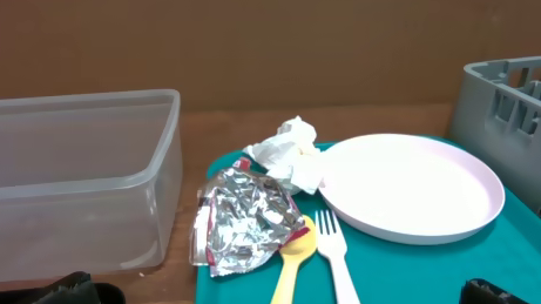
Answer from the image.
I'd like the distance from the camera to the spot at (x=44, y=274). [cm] About 31.2 centimeters
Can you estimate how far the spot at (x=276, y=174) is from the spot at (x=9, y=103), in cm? About 29.3 centimeters
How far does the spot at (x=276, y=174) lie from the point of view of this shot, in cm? About 35.8 centimeters
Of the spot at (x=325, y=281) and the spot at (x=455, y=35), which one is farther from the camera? The spot at (x=455, y=35)
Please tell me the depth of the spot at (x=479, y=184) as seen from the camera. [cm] About 38.9 centimeters
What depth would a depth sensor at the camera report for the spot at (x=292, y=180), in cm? About 36.0 centimeters
